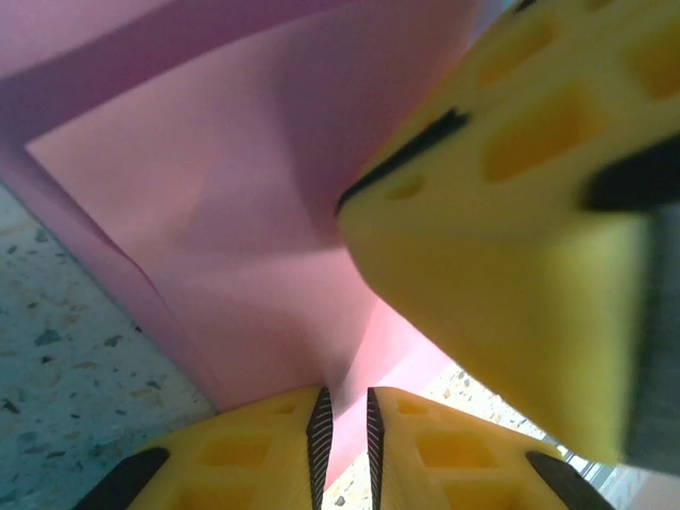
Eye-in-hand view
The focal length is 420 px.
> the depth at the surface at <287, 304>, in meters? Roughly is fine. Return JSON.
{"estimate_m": 0.08}
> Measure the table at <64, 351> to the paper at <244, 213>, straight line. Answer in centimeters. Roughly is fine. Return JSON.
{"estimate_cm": 3}
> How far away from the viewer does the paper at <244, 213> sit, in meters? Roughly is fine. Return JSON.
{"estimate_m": 0.07}
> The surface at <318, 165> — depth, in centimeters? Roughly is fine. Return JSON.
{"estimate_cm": 8}
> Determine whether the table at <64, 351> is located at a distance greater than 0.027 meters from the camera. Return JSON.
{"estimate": true}
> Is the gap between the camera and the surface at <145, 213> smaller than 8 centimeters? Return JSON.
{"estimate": true}
